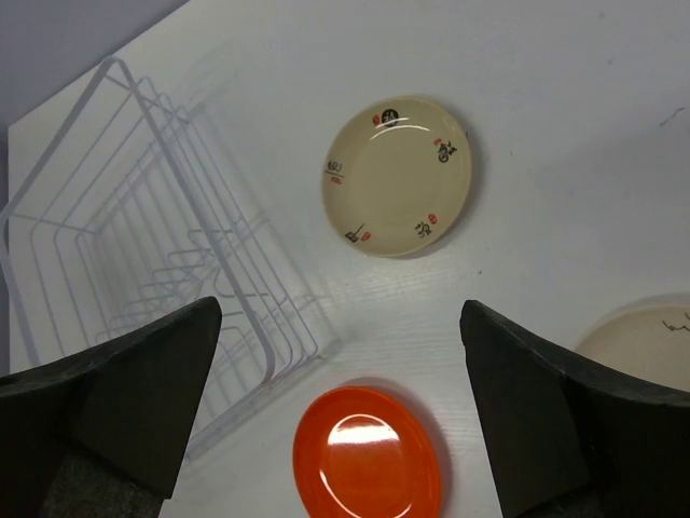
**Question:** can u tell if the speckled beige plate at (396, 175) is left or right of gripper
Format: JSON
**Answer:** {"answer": "right"}

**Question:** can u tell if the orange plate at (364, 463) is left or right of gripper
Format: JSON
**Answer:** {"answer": "right"}

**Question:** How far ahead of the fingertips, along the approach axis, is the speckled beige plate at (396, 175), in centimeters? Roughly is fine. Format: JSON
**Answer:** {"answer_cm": 24}

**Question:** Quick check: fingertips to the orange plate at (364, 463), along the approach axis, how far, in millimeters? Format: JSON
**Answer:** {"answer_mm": 24}

